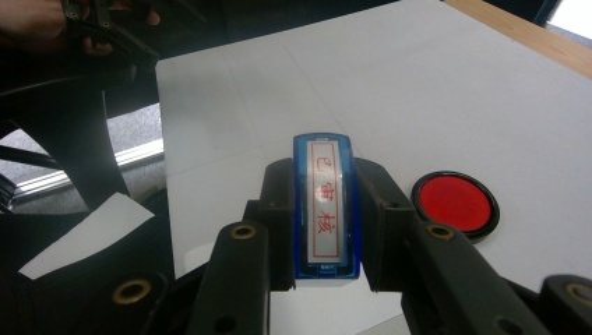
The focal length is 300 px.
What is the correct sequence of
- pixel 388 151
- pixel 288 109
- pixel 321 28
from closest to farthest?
pixel 388 151, pixel 288 109, pixel 321 28

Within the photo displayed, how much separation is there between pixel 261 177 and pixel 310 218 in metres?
0.221

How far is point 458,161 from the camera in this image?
0.980 ft

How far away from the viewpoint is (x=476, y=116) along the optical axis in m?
0.337

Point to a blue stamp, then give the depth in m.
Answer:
(326,205), 0.092 m

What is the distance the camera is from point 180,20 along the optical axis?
355 mm

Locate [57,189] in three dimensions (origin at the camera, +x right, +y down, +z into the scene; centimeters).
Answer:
(-98.2, 9.2, 124.5)

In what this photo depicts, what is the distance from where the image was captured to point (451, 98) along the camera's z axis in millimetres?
360

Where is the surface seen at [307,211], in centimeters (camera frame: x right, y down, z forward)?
(0.4, 1.3, 9.2)

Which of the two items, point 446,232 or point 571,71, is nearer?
point 446,232

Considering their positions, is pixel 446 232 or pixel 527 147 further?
pixel 527 147

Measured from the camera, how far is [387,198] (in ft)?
0.258

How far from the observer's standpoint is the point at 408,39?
1.491ft

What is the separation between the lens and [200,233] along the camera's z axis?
0.895 ft

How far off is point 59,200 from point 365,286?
55.31 inches

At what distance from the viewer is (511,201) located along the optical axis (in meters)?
0.263

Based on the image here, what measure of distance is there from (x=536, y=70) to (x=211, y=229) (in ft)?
1.423

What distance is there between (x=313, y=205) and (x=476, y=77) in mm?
387
